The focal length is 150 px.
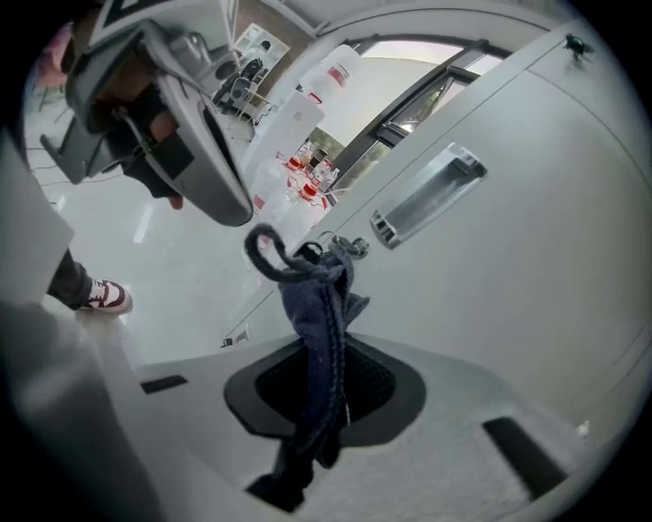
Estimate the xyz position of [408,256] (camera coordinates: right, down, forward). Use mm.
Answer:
(68, 1, 121)

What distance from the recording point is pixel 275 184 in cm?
75.4

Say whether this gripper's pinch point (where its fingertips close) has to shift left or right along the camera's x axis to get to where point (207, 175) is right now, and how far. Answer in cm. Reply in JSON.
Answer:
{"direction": "left", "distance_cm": 5.8}

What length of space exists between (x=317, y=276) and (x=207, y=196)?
0.084 metres

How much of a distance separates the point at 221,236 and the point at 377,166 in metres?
0.886

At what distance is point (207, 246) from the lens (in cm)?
66.7

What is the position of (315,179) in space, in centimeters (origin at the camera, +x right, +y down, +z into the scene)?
(-8.9, -56.2, 107.1)

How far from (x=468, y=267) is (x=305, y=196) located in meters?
0.654

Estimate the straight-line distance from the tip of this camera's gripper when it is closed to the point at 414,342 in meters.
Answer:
0.081

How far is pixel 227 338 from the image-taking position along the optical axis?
0.366 metres

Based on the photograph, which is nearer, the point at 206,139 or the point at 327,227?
the point at 206,139

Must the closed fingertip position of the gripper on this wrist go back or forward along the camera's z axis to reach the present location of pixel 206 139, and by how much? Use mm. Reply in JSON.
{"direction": "back", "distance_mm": 48}

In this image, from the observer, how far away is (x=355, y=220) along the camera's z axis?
159mm

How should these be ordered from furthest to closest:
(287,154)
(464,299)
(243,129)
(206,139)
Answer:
(243,129)
(287,154)
(464,299)
(206,139)

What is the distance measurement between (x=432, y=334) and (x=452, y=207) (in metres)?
0.102

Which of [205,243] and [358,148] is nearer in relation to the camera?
[205,243]

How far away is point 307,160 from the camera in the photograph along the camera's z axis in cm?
115.5

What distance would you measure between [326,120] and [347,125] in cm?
41.0

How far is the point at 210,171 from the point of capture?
0.065m

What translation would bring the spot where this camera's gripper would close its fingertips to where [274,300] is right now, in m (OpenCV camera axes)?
(-0.082, 0.023, 0.141)

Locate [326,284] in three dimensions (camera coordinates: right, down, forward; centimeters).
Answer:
(0.0, 1.8, 9.4)

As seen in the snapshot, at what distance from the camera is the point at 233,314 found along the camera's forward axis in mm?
588

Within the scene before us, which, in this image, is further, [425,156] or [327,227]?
[327,227]

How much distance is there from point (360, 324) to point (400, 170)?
0.155m

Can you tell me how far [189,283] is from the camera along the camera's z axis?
52.6 centimetres

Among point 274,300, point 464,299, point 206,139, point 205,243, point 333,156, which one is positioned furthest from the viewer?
point 333,156

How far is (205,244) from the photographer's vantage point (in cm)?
66.5
